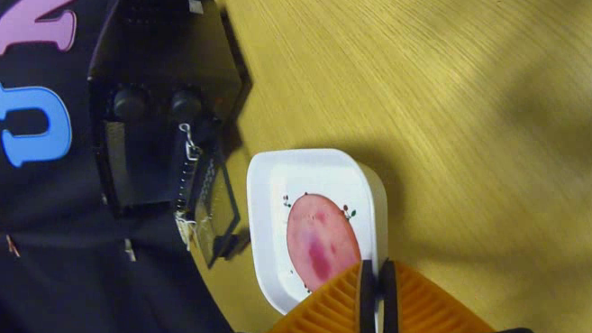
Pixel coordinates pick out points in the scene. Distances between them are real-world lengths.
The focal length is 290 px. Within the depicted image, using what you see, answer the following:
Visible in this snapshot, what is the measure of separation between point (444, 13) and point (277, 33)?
0.20 metres

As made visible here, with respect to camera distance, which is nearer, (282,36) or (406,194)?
(406,194)

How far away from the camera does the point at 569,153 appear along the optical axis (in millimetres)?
98

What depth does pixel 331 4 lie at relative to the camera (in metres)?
0.23

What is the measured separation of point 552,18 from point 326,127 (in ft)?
0.63

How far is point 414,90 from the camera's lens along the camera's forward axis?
17.0 cm

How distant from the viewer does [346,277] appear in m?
0.13

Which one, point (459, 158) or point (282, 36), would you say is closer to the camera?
point (459, 158)

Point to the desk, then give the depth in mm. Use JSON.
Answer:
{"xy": [518, 79], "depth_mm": 116}

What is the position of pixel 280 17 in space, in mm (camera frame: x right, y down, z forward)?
(-29, -188, 288)

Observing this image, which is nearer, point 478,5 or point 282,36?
point 478,5

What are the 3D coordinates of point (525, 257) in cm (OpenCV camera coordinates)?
(12.4, 6.6, 11.9)

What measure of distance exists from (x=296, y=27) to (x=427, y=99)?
0.579 feet

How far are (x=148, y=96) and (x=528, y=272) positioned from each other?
39.0 centimetres

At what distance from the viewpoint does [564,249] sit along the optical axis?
10.0 cm

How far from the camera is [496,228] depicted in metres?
0.13

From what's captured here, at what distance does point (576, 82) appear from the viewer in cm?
8.9

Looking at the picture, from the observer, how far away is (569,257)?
0.10m
